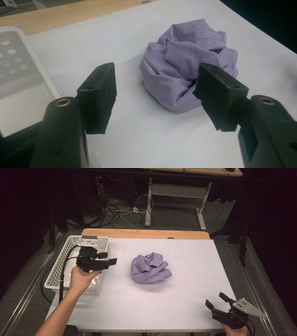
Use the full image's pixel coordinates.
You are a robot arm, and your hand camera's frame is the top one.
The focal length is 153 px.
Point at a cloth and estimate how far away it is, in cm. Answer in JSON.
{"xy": [189, 75], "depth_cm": 23.8}
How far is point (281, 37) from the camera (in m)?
0.56
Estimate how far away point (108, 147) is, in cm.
21.5
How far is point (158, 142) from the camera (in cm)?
23.5
